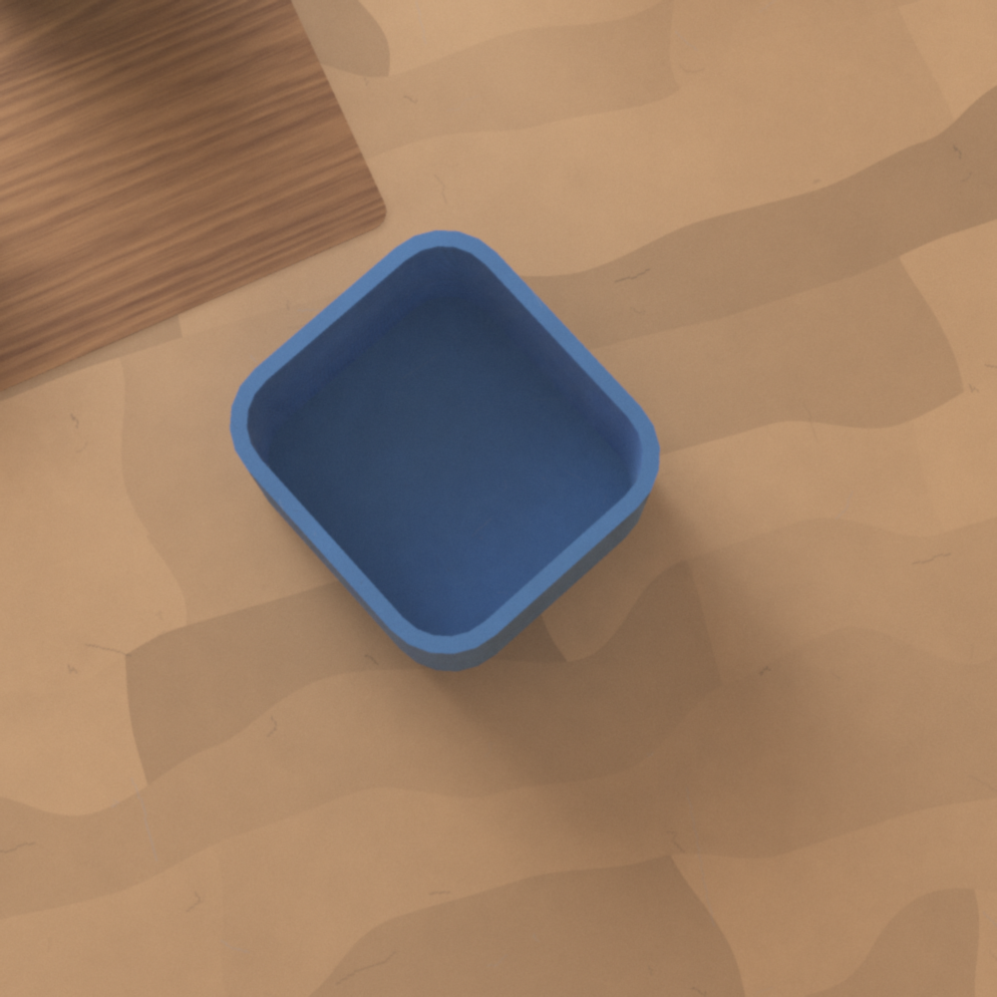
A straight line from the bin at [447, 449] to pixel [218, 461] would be 9 cm long.
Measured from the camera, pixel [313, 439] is 82 cm away.
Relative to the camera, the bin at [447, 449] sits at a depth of 82 cm.
